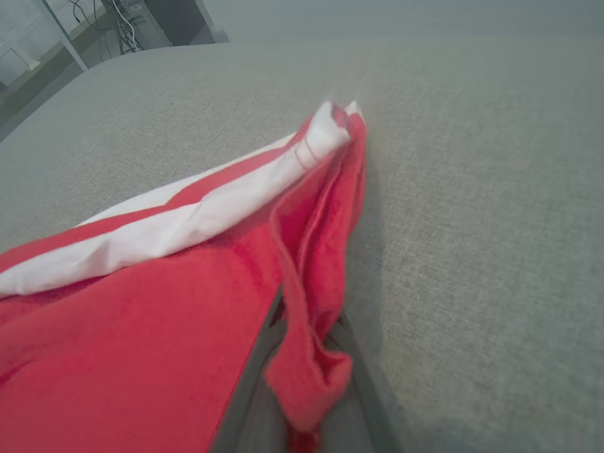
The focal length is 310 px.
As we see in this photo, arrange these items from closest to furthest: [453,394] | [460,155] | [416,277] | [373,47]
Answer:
1. [453,394]
2. [416,277]
3. [460,155]
4. [373,47]

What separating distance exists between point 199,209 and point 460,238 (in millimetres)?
107

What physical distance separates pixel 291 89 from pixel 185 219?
0.474ft

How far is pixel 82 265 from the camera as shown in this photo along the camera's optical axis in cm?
14.2

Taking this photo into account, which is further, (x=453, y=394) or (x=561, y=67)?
(x=561, y=67)

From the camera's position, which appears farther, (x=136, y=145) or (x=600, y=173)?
(x=136, y=145)

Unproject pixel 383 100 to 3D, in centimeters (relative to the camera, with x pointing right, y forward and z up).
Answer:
(4.9, 19.3, 7.6)

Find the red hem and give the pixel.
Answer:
(307, 372)

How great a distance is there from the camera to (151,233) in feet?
0.466

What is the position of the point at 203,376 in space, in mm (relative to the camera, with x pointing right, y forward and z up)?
(-35, 105, -53)

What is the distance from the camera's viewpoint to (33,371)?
125 millimetres

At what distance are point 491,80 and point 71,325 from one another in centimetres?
24.1

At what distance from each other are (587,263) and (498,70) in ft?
0.415

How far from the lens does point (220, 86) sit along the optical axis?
0.892 feet

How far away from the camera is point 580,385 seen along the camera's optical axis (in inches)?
3.26

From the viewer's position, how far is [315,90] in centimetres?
22.5

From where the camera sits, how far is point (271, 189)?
4.76 inches

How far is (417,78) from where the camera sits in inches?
7.72
